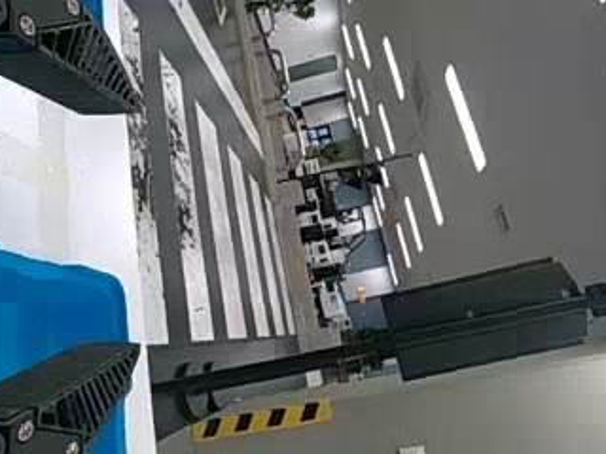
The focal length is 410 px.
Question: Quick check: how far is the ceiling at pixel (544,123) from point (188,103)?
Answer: 2.95 m

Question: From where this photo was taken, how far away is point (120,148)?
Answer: 0.66 m

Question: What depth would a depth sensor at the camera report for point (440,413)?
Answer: 2.15 m

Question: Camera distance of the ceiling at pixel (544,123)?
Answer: 3.22 m

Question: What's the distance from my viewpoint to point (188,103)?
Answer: 3.67 m

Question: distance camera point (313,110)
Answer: 8.94 m

